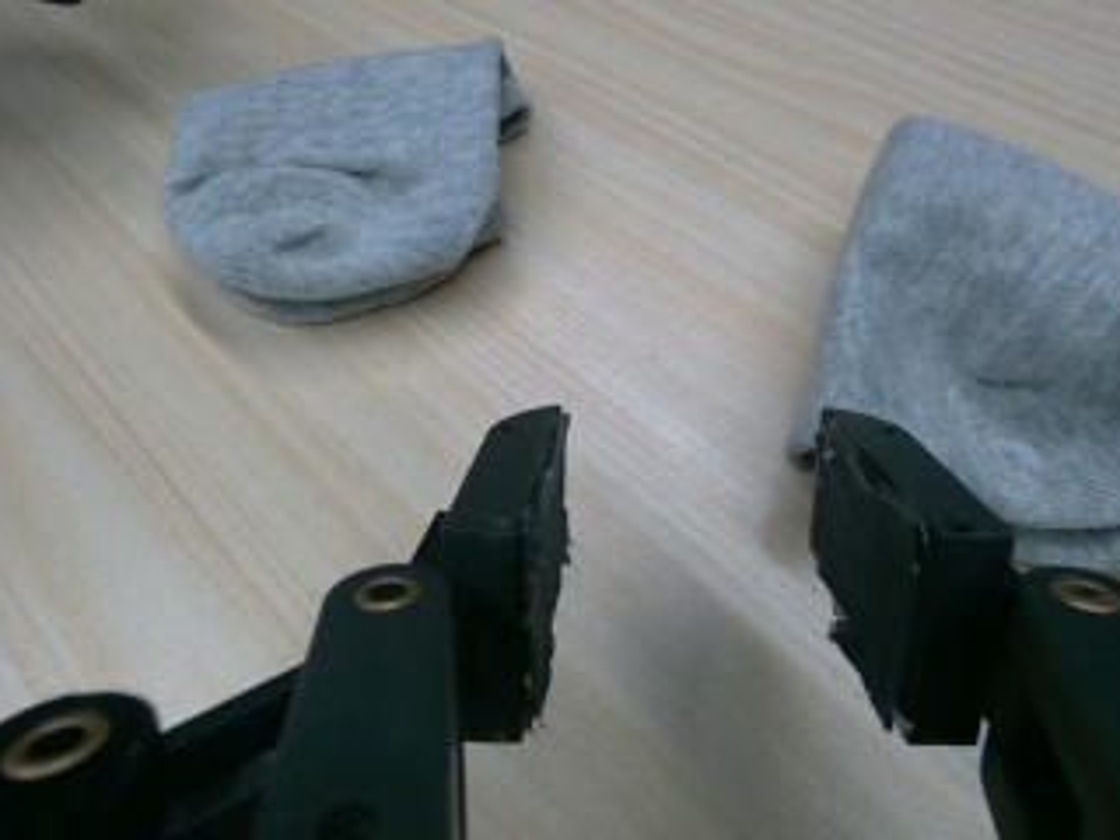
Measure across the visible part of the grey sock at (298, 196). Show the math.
Actual size ≈ 6.9 cm
Edges: (172, 222), (495, 158)
Apparent size = sqrt((495 - 172)^2 + (222 - 158)^2) = 329 px
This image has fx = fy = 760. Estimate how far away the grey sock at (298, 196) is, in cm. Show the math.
Depth = focal length * actual size / apparent size = 760 * 6.9 / 329 = 15.9 cm
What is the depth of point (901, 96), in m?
0.20
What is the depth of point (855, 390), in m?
0.12
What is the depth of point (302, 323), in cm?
16.6
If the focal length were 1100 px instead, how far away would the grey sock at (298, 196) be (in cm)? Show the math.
Depth = focal length * actual size / apparent size = 1100 * 6.9 / 329 = 23.1 cm
